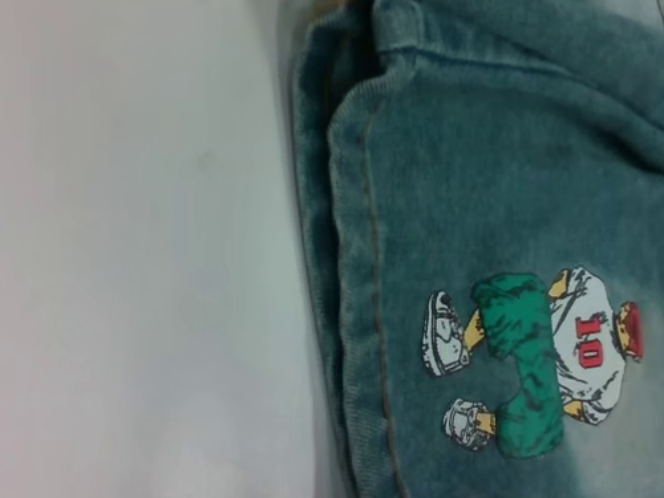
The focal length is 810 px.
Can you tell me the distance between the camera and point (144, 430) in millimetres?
159

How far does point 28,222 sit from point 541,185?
0.186 metres

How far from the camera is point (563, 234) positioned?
295mm

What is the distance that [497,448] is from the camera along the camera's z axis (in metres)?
0.244

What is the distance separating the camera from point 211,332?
17.5cm

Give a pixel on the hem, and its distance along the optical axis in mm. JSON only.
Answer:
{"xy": [349, 330], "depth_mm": 202}

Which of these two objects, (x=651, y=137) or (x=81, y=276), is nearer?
(x=81, y=276)

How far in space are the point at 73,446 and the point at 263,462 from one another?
0.048 metres

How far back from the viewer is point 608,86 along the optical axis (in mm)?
292

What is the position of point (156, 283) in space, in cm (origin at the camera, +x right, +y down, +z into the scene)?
(-3.6, 0.7, 16.5)

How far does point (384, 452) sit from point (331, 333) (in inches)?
1.34

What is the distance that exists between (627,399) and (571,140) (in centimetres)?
10.9

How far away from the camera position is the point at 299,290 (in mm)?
197

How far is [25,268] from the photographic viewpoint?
5.72 inches

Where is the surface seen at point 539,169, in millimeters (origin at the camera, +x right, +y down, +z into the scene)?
(72, -28, 282)

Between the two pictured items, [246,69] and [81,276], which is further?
[246,69]

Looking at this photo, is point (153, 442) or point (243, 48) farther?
point (243, 48)

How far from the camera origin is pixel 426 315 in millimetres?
225
